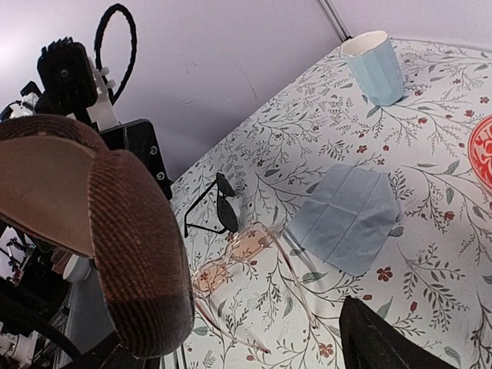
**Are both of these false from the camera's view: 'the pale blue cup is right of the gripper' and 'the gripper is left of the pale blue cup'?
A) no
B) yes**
A)

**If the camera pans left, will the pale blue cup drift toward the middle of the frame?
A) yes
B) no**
B)

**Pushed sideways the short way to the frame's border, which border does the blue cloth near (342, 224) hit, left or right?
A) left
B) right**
B)

